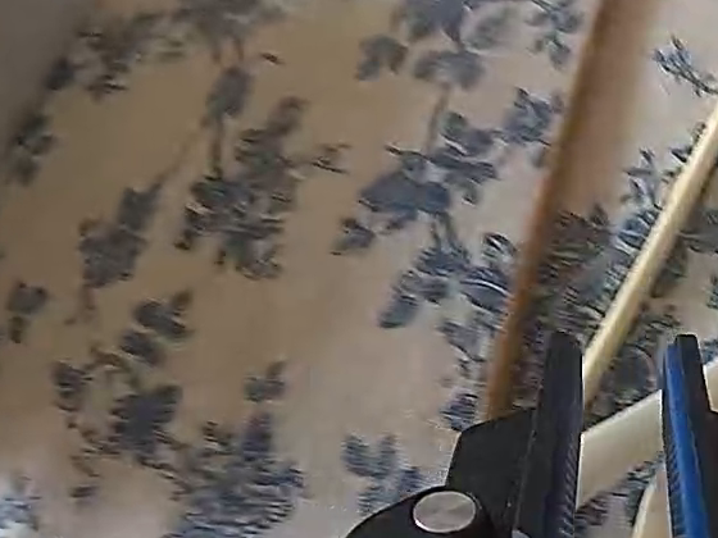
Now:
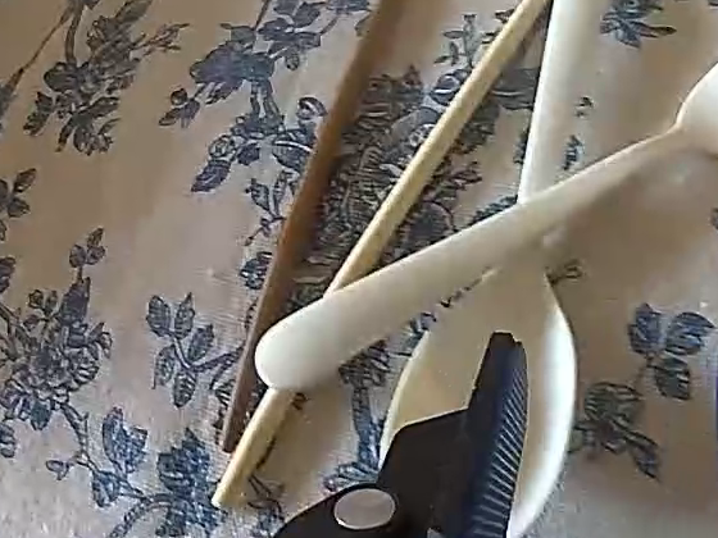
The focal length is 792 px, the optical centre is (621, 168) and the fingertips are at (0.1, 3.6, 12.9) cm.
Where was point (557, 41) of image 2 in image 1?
out of view
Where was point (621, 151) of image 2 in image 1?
out of view
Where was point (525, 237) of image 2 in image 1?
out of view
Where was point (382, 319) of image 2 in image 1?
[607, 469]
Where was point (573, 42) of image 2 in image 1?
out of view
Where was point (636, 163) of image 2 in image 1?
out of view
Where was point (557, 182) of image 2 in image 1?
out of view
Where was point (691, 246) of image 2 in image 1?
out of view
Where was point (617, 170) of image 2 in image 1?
out of view
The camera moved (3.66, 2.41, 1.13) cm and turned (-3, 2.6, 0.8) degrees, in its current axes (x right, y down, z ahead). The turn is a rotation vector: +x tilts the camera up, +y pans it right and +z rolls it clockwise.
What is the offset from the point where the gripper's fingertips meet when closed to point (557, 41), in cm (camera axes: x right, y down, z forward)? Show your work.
Match in image 1: out of view, so can't triangulate
Depth by eye ≈ 18.6 cm
Right of the camera = (x - centre x) × depth / focal length = (557 - 621) × 18.6 / 792 = -1.5 cm
Down from the camera = (y - centre y) × depth / focal length = (41 - 168) × 18.6 / 792 = -3.0 cm
Offset = (right, down, depth) - fingertips = (-1.5, -3.0, 18.6) - (0.1, 3.6, 12.9) = (-1.6, -6.6, 5.7) cm
Would closing now pinch that exact spot? no
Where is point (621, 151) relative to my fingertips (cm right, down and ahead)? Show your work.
Match in image 1: out of view, so can't triangulate
Depth by eye ≈ 17.0 cm
Right of the camera = (x - centre x) × depth / focal length = (621 - 621) × 17.0 / 792 = 0.0 cm
Down from the camera = (y - centre y) × depth / focal length = (151 - 168) × 17.0 / 792 = -0.4 cm
Offset = (right, down, depth) - fingertips = (0.0, -0.4, 17.0) - (0.1, 3.6, 12.9) = (-0.1, -4.0, 4.1) cm
Would closing now pinch that exact spot? no
